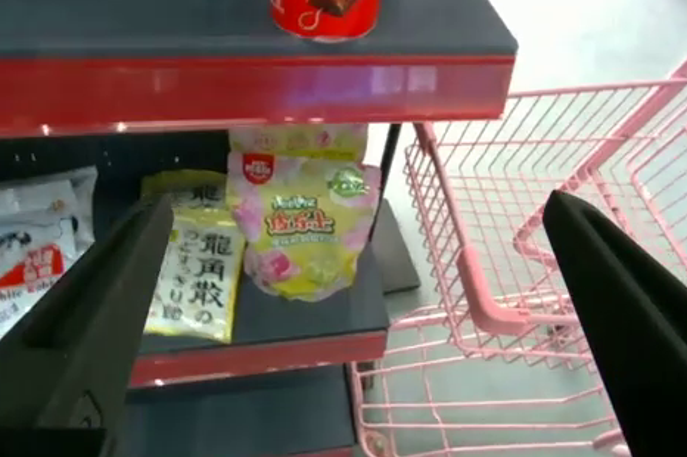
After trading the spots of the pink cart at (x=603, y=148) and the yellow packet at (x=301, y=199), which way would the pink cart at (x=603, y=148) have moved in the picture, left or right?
left
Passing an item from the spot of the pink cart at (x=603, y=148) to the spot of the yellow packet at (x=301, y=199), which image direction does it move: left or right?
left
